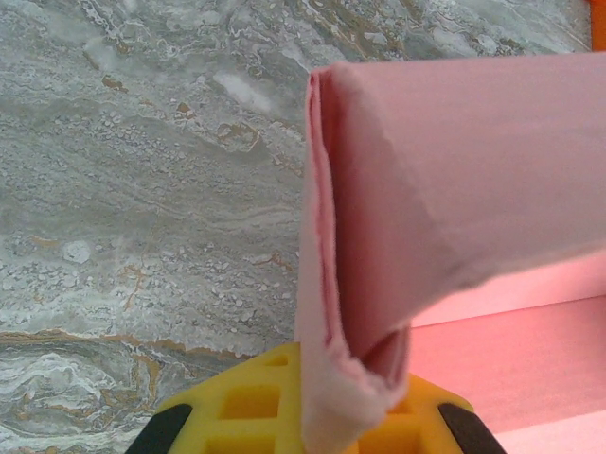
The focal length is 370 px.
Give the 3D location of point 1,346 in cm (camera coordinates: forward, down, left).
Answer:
(15.2, 4.9, 12.7)

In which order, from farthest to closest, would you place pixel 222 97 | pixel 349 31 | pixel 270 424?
1. pixel 349 31
2. pixel 222 97
3. pixel 270 424

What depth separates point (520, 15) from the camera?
0.28m

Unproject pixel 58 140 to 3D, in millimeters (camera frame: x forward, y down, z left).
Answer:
(168, -40, 114)

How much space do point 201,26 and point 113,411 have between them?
0.641 ft

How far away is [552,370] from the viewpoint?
139 mm

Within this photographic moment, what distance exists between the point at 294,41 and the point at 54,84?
0.412ft

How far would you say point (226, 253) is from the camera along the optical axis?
0.615 ft

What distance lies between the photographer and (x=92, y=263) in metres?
0.17

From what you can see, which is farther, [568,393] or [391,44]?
[391,44]

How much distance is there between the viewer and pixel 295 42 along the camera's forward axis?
0.708 ft

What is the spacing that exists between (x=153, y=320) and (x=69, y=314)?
35mm

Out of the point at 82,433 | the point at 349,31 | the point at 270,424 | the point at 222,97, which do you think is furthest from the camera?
the point at 349,31

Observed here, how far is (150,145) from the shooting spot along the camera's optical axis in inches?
7.15

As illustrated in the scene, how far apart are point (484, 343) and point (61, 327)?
17.7cm

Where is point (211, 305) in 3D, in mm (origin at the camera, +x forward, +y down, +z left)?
(182, 38, 47)

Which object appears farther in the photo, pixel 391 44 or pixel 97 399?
pixel 391 44

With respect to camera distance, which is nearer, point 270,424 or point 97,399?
point 270,424

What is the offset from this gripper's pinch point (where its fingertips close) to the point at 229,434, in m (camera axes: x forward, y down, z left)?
(-0.035, -0.003, 0.013)

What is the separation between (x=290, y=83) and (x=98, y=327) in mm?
159

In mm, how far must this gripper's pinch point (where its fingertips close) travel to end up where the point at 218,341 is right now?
101

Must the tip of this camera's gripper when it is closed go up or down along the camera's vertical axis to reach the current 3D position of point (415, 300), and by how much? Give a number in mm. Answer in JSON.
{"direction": "up", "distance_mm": 23}

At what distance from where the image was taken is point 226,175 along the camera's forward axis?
192 mm

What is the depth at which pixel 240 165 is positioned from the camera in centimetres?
19.5

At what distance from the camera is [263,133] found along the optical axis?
0.663 feet

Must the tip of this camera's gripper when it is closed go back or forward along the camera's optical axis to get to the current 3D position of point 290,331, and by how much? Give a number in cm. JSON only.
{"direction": "forward", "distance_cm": 10.0}

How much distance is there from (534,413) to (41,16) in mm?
267
